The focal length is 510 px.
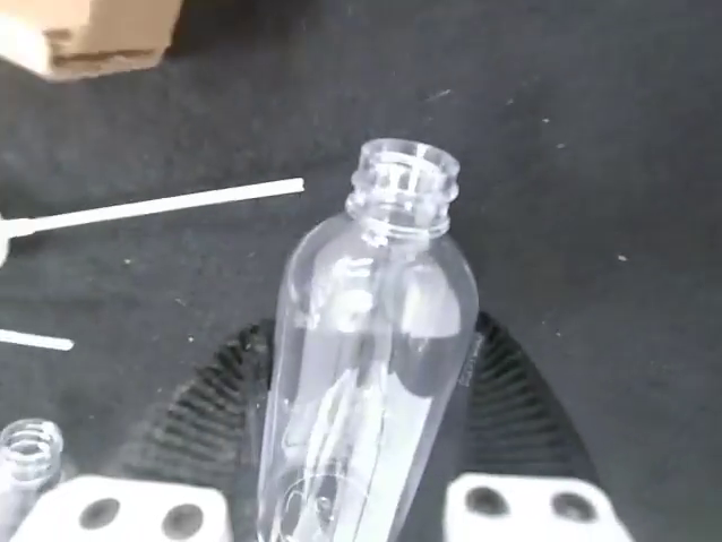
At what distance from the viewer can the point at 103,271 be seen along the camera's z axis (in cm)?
16.0

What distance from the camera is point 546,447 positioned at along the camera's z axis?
0.285 ft

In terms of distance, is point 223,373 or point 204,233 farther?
point 204,233

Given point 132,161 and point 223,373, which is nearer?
point 223,373

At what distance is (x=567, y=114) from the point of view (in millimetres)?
138

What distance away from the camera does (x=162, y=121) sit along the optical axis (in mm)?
141

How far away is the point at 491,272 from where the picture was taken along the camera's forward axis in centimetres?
15.7

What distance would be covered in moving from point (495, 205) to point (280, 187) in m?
0.06

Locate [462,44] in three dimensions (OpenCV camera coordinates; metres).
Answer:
(0.026, -0.058, 0.132)

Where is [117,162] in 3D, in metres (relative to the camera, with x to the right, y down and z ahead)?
(-0.069, -0.031, 0.146)

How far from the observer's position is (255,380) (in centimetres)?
10.7

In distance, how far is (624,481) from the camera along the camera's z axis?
0.19 metres

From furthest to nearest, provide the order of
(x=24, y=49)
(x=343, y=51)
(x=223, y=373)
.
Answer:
(x=343, y=51) → (x=223, y=373) → (x=24, y=49)

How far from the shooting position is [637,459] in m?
0.18

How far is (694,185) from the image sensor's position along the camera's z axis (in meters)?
0.14

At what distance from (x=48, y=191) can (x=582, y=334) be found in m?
0.17

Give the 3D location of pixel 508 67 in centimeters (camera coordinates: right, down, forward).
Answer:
(3.8, -5.3, 13.4)

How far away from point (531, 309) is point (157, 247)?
0.12 metres

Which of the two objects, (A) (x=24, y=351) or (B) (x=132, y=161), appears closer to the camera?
(B) (x=132, y=161)

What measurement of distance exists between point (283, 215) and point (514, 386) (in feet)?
0.27

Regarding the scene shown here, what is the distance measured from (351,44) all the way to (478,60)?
0.03 metres

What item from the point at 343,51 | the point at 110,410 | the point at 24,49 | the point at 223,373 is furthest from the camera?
the point at 110,410

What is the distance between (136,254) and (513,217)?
0.373ft
